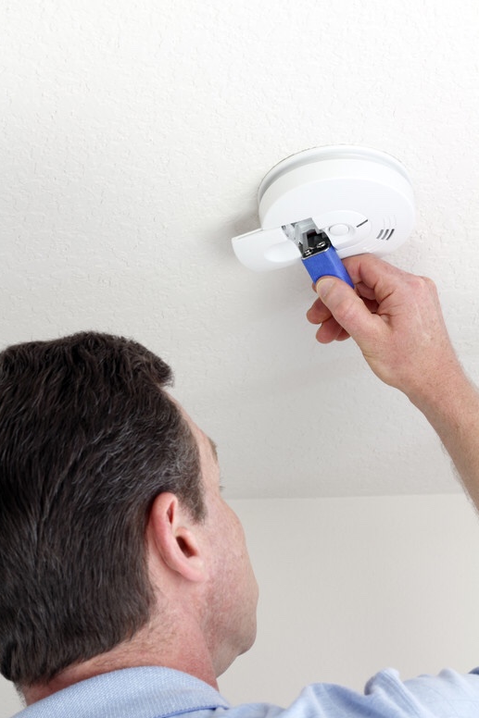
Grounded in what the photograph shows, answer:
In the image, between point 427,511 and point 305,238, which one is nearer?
point 305,238

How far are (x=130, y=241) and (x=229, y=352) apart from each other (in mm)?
312

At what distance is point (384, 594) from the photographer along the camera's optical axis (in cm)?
166

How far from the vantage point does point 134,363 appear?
84 centimetres

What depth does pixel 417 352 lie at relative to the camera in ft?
3.13

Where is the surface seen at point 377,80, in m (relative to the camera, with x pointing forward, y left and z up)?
(0.73, -0.13, 0.26)

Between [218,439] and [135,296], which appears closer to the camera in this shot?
[135,296]

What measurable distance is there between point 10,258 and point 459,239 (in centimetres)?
55

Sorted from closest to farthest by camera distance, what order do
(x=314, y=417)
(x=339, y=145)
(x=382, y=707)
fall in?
1. (x=382, y=707)
2. (x=339, y=145)
3. (x=314, y=417)

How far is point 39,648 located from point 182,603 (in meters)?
0.14

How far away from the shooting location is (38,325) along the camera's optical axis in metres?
1.16

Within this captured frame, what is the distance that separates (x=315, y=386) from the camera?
1.30 m

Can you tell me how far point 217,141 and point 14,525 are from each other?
425 mm

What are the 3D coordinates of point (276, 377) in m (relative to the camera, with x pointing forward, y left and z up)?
(1.27, -0.06, -0.03)

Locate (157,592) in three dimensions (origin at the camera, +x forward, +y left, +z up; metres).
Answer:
(0.78, 0.08, -0.23)

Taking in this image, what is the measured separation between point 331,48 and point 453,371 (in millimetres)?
428

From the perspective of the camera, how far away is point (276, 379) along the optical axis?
128 centimetres

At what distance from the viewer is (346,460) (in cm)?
157

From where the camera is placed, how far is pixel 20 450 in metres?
0.76

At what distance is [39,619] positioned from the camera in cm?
76

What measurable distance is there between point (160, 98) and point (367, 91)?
19cm

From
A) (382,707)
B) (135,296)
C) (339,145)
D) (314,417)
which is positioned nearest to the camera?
(382,707)

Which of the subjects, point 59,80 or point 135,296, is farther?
point 135,296
